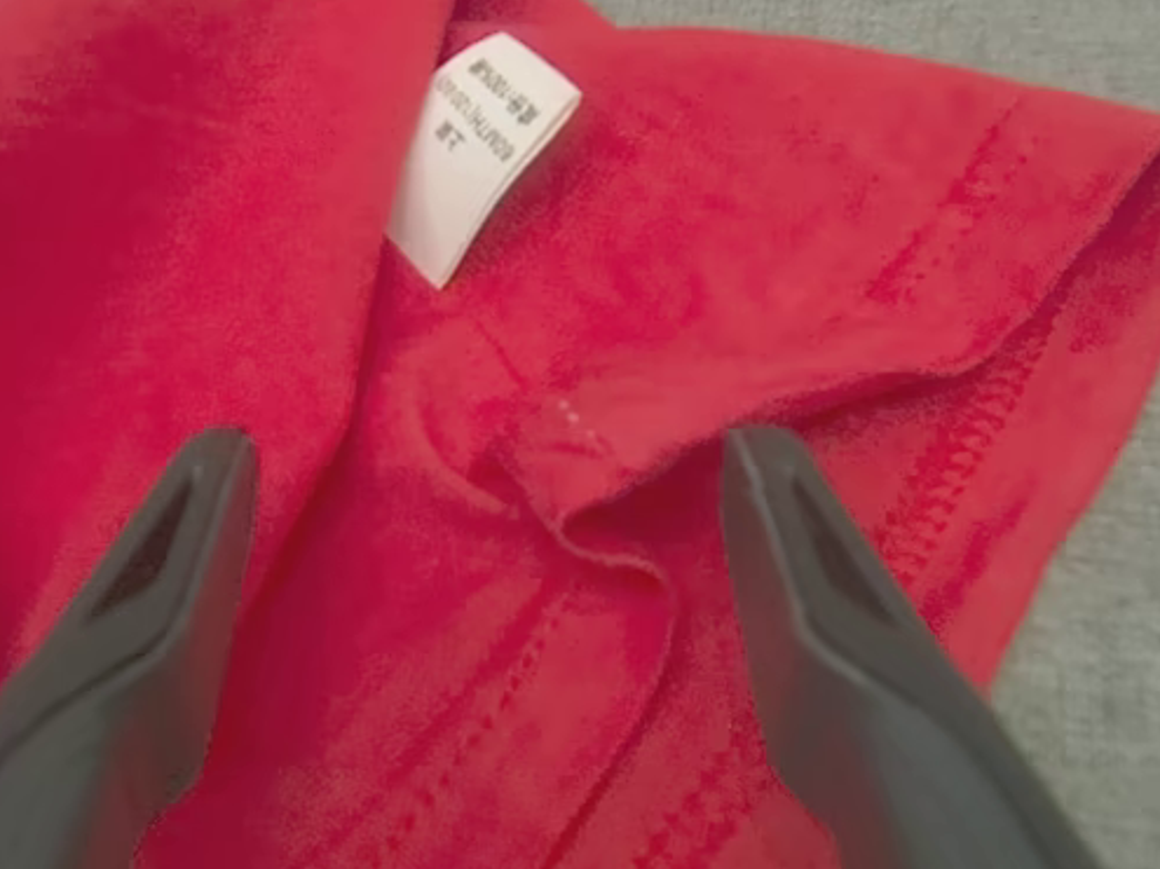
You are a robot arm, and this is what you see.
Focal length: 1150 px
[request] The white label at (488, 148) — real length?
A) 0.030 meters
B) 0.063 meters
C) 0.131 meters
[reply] A
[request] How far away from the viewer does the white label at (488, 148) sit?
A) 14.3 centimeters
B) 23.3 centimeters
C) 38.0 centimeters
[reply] A
